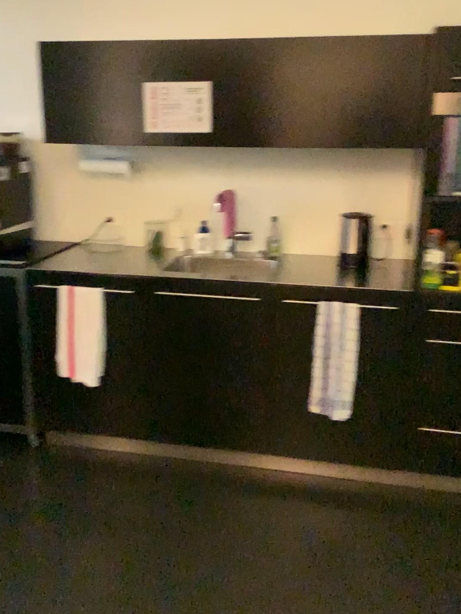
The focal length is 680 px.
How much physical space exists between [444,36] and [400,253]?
1068 millimetres

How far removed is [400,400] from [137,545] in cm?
120

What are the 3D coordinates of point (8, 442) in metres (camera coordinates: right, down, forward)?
(-1.07, 0.65, 3.28)

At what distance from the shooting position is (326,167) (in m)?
3.25

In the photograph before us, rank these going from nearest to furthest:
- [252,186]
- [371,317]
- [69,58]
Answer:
[371,317] → [69,58] → [252,186]

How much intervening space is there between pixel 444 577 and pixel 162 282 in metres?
1.56

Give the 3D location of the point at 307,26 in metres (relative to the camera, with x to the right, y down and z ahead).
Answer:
(0.35, -1.29, 3.07)

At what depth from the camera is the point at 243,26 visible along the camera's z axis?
10.2 ft

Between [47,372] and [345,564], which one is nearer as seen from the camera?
[345,564]

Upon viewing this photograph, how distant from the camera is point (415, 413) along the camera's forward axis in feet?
9.39

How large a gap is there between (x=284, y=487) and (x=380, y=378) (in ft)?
2.14

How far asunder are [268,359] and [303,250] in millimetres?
722

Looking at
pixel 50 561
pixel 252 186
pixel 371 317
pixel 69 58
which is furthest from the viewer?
pixel 252 186

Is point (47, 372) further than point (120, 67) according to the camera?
Yes

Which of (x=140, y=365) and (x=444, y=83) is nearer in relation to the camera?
(x=444, y=83)

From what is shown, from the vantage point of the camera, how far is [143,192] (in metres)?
3.43

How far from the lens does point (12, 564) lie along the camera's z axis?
244 cm

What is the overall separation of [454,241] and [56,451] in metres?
2.07

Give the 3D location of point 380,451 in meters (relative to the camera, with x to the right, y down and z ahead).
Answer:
(0.64, 0.62, 2.95)

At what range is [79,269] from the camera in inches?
123

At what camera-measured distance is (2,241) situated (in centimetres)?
336

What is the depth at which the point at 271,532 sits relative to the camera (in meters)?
2.68

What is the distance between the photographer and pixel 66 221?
11.7 ft
